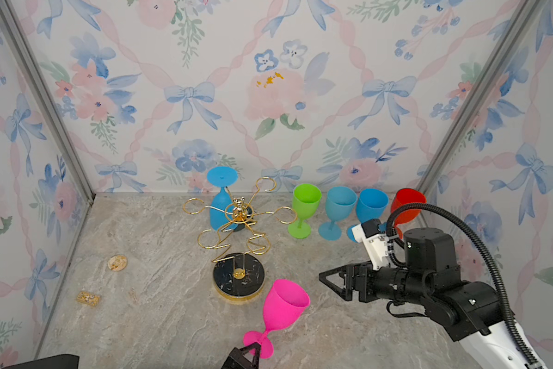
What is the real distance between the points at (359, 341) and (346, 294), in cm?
36.6
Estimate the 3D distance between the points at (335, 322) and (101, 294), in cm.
65.9
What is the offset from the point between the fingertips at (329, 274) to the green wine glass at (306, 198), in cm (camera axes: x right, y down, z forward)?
1.6, -18.3, 30.3
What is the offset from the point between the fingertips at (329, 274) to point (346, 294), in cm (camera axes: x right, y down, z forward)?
0.4, 2.3, -9.0
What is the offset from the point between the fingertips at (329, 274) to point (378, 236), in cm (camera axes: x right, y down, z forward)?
6.5, -7.9, -8.2
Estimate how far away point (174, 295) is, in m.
0.987
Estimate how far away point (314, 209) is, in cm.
102.1
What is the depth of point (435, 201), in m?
1.187
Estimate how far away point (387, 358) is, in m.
0.877
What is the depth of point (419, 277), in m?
0.567
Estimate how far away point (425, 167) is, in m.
1.180
